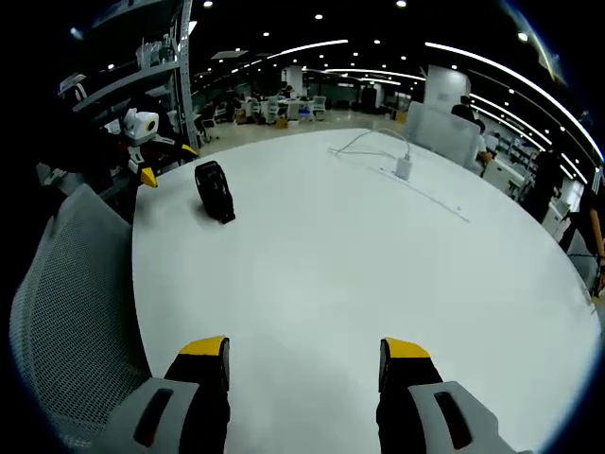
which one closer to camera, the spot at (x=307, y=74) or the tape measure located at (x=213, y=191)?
The tape measure located at (x=213, y=191) is nearer the lens.

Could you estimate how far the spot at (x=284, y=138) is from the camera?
Around 71.0 centimeters.

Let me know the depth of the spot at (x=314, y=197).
About 36.5 centimeters from the camera.

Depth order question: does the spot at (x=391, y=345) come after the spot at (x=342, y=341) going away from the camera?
no

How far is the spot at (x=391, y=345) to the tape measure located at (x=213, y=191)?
roughly 31.2 centimeters

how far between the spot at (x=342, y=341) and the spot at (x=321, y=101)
Looks like 512.5 centimeters.

